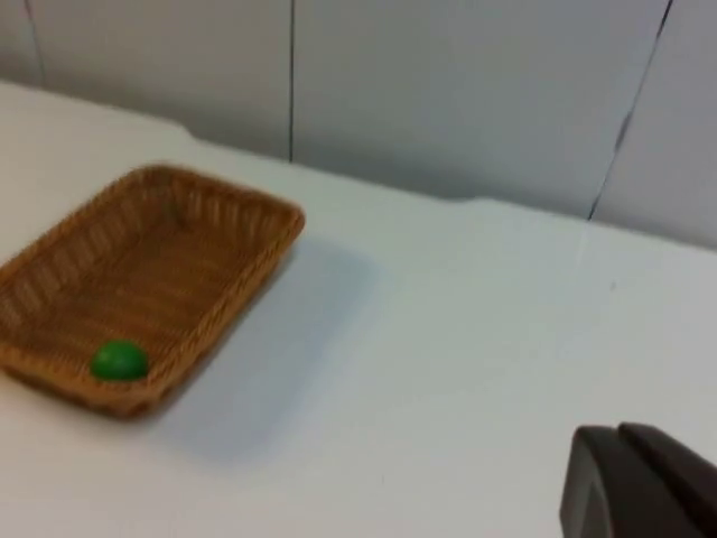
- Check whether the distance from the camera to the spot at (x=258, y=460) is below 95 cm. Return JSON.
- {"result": true}
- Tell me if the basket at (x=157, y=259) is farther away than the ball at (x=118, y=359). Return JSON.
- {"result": true}
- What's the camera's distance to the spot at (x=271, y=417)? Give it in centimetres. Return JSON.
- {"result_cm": 56.7}
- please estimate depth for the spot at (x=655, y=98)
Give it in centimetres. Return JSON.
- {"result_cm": 75.6}
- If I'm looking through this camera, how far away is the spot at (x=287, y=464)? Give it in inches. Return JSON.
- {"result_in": 21.0}
